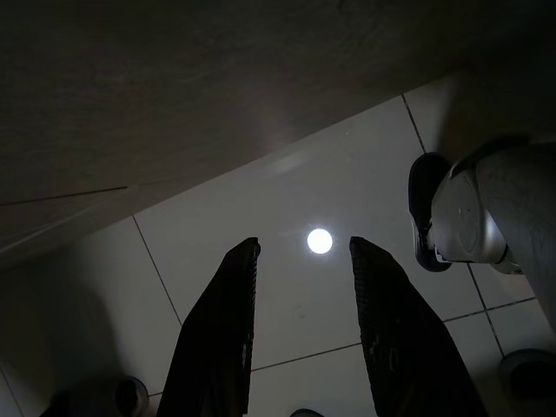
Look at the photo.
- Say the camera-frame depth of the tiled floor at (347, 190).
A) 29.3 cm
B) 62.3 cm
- B) 62.3 cm
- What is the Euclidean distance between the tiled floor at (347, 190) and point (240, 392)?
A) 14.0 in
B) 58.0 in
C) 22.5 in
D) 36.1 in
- C) 22.5 in
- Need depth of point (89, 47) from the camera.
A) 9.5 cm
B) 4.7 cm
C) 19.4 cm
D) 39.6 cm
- A) 9.5 cm
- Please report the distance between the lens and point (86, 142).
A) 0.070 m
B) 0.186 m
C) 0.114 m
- B) 0.186 m
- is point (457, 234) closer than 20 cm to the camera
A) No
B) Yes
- A) No
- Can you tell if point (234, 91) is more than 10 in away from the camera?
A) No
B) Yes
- A) No
